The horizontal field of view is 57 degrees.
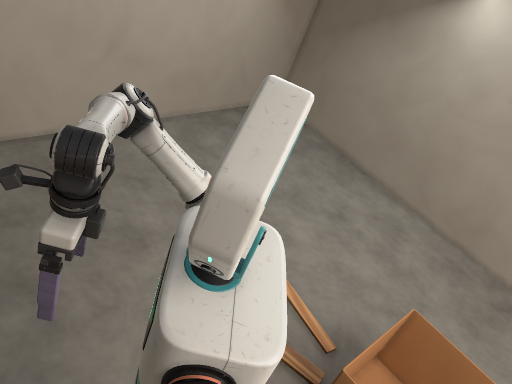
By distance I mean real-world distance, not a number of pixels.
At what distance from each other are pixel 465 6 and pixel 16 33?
2729 millimetres

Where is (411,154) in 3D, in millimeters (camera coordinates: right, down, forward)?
(1188, -287, 3627)

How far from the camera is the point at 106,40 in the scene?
280.6 centimetres

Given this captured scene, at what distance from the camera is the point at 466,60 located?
10.490 feet

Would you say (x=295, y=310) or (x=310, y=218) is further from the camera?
(x=310, y=218)

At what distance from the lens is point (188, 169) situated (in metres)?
0.960

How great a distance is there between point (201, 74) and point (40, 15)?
1.290 m

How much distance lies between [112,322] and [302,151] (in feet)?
7.307

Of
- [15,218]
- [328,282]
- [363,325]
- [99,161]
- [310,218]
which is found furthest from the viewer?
[310,218]

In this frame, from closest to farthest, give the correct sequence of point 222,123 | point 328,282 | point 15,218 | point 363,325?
point 15,218 → point 363,325 → point 328,282 → point 222,123

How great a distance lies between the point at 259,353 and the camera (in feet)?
2.319

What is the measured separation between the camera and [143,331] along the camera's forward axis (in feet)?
6.964

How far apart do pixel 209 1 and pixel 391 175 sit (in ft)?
6.243

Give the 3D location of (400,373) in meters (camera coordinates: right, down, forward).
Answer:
(0.720, 0.905, 2.365)

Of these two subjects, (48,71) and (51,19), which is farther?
(48,71)

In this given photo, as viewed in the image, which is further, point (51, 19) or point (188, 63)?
point (188, 63)

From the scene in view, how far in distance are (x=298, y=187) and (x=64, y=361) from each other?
2006 mm

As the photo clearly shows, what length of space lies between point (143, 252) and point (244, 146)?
6.613ft

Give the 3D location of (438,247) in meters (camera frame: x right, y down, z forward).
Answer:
(1.325, 0.403, 3.445)

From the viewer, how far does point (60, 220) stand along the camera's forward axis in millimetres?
648

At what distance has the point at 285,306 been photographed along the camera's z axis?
0.799 meters

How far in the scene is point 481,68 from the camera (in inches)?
123.76

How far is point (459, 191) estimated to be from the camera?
3433mm
